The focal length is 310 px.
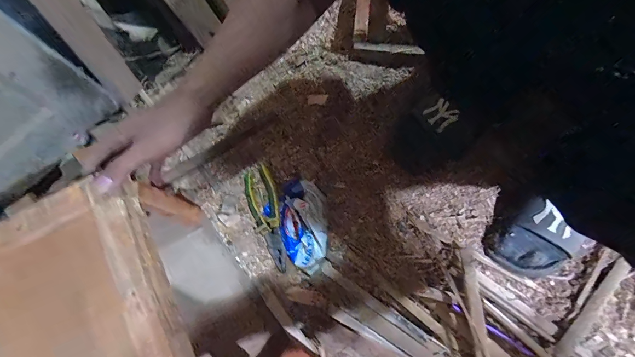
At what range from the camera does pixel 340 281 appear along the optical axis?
0.478 meters

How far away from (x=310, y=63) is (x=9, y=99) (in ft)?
1.540

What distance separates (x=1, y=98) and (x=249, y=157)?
361 mm

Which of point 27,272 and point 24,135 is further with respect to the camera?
point 24,135

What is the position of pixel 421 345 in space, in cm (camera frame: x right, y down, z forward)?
(14.9, 23.9, 44.6)

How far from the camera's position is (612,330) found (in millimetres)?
437

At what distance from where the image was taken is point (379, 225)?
1.651 ft

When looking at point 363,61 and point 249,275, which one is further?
point 363,61

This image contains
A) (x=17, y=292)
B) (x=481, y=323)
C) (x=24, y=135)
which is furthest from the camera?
(x=24, y=135)

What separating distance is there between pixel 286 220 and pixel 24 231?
0.316m

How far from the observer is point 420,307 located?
1.539 feet

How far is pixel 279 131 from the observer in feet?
1.832

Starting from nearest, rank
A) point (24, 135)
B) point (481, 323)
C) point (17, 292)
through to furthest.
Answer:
point (17, 292) < point (481, 323) < point (24, 135)

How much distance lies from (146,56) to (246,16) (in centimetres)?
35.4

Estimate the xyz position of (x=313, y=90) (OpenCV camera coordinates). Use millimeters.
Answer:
(-7, -160, 565)

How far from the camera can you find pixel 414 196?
518 millimetres

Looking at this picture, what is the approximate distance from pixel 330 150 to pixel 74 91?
0.430 metres

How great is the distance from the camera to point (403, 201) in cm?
51.5

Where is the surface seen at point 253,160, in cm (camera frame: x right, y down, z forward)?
(-11.4, -3.1, 55.1)

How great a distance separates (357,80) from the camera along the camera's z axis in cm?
58.2

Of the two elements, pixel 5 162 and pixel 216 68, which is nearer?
pixel 216 68

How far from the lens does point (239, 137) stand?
0.556 m

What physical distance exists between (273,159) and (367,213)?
0.182 m
